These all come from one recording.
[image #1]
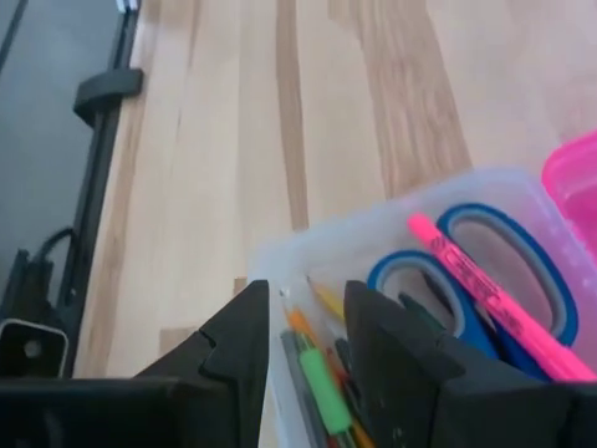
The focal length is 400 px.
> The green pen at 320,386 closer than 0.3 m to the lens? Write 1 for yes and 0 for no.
1
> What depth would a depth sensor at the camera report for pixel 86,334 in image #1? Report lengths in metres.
~0.229 m
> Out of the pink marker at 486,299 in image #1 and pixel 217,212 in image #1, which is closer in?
The pink marker at 486,299 in image #1
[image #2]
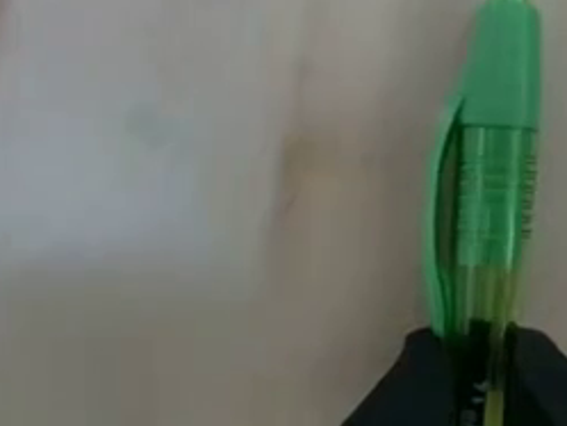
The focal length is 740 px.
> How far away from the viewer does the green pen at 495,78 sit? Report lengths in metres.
~0.088 m
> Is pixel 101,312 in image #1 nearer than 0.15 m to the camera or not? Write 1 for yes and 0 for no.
0
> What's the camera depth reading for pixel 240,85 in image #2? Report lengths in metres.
~0.095 m
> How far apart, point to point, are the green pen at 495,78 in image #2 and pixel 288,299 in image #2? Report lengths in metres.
~0.039 m
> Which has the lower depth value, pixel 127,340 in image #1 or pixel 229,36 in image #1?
Pixel 127,340 in image #1
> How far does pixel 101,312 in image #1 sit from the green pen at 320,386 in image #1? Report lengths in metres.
~0.139 m
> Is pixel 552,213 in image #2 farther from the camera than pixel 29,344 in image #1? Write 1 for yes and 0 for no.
0
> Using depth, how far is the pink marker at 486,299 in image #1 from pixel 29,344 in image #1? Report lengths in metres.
~0.216 m
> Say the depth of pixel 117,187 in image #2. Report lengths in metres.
~0.098 m
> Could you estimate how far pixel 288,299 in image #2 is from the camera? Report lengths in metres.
~0.097 m
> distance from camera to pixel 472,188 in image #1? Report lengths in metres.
~0.216 m
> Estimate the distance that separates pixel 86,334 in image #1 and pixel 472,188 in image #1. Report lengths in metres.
~0.231 m
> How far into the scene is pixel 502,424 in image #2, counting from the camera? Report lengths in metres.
~0.094 m
